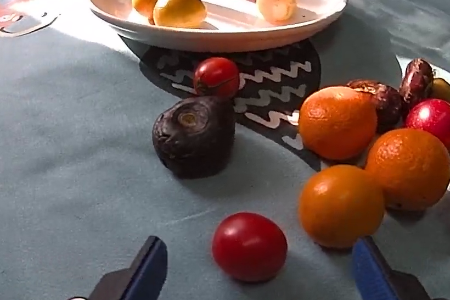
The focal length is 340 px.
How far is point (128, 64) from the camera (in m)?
0.235
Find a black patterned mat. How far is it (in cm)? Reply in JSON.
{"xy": [275, 79], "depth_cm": 24.3}
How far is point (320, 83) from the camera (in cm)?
24.5
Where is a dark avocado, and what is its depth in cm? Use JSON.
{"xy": [196, 137], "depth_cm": 16.5}
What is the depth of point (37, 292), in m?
0.117
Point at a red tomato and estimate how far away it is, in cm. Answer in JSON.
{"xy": [249, 247], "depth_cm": 12.6}
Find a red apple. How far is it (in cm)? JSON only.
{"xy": [434, 123], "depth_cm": 18.0}
